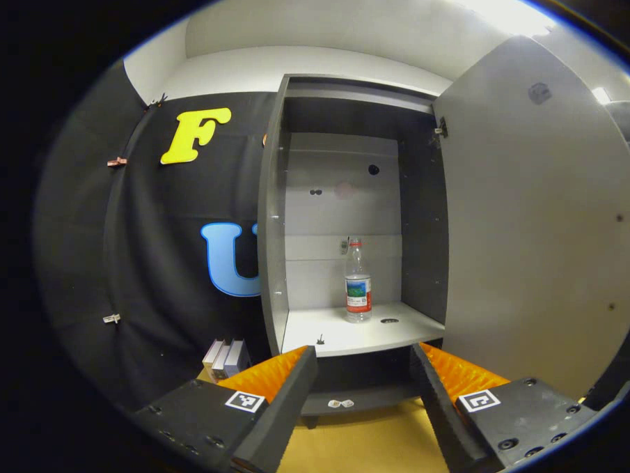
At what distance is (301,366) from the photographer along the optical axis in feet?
0.38

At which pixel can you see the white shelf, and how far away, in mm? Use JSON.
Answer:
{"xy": [350, 333], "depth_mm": 429}

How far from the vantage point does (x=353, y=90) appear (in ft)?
1.27

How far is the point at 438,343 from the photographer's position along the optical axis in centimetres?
38.5

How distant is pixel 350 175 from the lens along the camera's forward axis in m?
0.65

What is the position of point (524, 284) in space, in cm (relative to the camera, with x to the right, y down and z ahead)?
(28.2, 7.6, 19.7)

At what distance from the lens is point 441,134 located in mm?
384

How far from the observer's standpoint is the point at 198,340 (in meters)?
0.73

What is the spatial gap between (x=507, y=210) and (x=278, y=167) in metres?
0.43

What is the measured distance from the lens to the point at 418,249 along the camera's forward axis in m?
0.54

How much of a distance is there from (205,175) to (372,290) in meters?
0.77

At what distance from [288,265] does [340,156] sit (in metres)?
0.41

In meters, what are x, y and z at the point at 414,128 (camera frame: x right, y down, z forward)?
(0.265, -0.354, 0.518)

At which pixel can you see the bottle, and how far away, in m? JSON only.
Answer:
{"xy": [356, 281], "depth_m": 0.497}

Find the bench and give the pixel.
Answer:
(365, 448)

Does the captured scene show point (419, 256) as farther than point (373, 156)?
No

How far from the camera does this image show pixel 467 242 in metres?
0.33

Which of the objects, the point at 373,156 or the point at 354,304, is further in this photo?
the point at 373,156

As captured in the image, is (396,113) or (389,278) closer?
(396,113)

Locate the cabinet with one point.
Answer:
[274, 267]

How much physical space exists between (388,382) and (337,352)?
24.9cm
